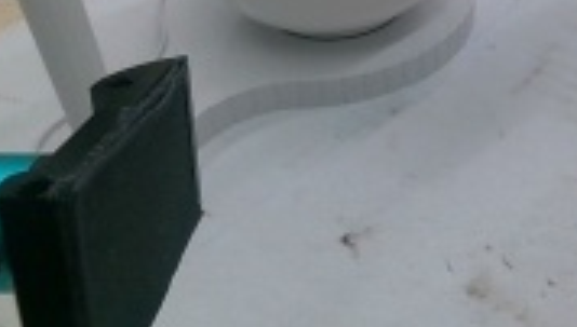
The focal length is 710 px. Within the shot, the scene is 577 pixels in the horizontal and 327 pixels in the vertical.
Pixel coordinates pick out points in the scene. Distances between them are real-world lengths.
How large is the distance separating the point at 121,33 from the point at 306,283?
0.186 m

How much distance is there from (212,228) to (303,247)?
0.122 ft

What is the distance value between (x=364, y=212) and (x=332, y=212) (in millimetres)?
13

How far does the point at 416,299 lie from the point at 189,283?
8.1 centimetres

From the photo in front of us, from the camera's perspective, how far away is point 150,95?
92 mm

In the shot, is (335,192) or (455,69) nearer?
(335,192)

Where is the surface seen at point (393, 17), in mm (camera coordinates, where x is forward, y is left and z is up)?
(347, -54, 74)

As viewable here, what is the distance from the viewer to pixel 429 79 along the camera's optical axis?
33.2 cm

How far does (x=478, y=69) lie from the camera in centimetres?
33.2

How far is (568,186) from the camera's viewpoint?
0.893 ft

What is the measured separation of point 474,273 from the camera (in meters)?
0.250

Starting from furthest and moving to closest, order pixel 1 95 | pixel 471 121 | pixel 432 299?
pixel 1 95
pixel 471 121
pixel 432 299

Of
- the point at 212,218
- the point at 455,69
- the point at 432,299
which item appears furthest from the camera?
the point at 455,69

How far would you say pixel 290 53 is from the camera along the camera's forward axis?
336 millimetres

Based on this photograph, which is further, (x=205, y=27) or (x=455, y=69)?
(x=205, y=27)

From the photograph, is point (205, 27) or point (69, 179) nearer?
point (69, 179)

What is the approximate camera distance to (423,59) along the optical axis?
1.075 ft

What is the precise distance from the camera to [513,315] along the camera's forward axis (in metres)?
0.235

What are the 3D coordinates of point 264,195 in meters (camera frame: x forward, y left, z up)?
(0.289, 0.009, -0.012)

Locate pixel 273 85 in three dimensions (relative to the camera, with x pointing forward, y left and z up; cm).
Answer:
(32.2, 0.6, 3.6)

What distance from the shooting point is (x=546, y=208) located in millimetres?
266

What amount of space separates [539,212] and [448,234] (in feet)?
0.122

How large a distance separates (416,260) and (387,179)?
4.2 centimetres
